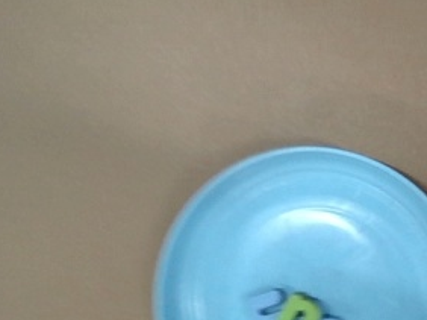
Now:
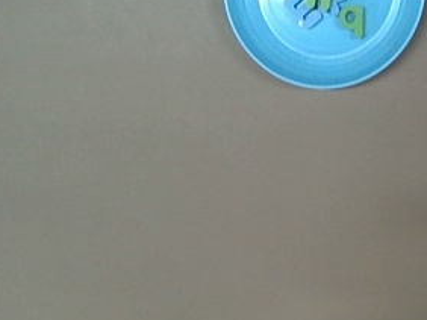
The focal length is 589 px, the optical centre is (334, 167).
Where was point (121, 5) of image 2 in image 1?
[20, 211]
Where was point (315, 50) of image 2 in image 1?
out of view
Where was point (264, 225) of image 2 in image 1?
out of view
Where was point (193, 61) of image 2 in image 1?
out of view
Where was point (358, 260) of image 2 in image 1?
out of view
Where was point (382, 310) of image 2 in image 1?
out of view
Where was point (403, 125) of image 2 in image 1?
out of view
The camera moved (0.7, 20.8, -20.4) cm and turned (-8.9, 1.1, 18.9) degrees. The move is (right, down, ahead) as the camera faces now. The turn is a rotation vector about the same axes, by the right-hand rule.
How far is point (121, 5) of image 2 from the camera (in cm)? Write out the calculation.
Same point in image 1: (20, 211)
Lens distortion: small
With the camera's turn undone = (20, 211) rotated by (8.9, -1.1, -18.9) degrees = (26, 222)
Disparity in y = 222 - 5 = 217 px
Pixels from centre = 222 - 167 = 55 px
Depth = (focal length · move down - pixels from centre · move ahead) / disparity = (589 · 20.8 - 55 · (-20.4)) / 217 = (12251.2 - (-1122)) / 217 = 13373.2 / 217 = 61.6 cm
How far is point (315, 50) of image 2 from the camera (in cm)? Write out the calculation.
Same point in image 1: out of view, so can't triangulate
Depth ≈ 60.1 cm
